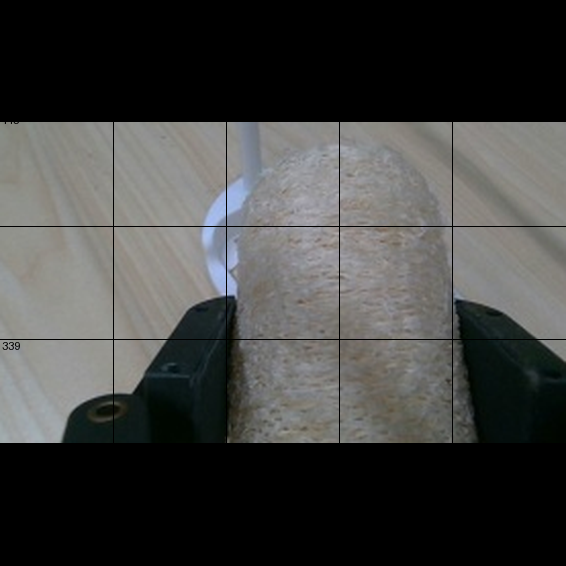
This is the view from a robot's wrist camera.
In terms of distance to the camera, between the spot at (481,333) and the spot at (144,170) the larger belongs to the spot at (144,170).
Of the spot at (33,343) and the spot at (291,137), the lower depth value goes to the spot at (33,343).
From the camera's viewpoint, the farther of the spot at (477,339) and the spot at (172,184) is the spot at (172,184).
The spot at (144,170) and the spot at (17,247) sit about 6.1 centimetres from each other.
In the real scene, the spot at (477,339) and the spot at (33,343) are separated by 15.0 centimetres, point to point.
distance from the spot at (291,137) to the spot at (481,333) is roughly 15.9 centimetres
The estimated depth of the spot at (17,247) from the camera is 18.2 centimetres.
